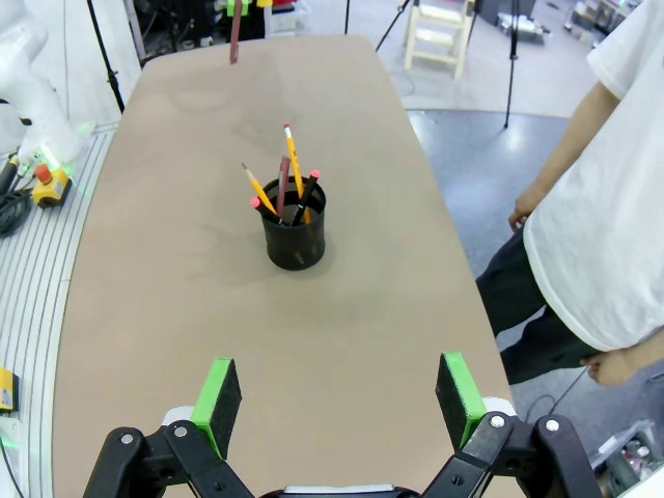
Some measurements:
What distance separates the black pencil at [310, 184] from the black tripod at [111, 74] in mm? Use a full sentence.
The direct distance between the black pencil at [310, 184] and the black tripod at [111, 74] works out to 971 millimetres.
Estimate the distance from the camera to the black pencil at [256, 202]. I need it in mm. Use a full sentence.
The estimated depth of the black pencil at [256, 202] from the camera is 432 millimetres.
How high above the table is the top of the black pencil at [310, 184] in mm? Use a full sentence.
Measured up from the table, the highest point of the black pencil at [310, 184] is at 114 millimetres.
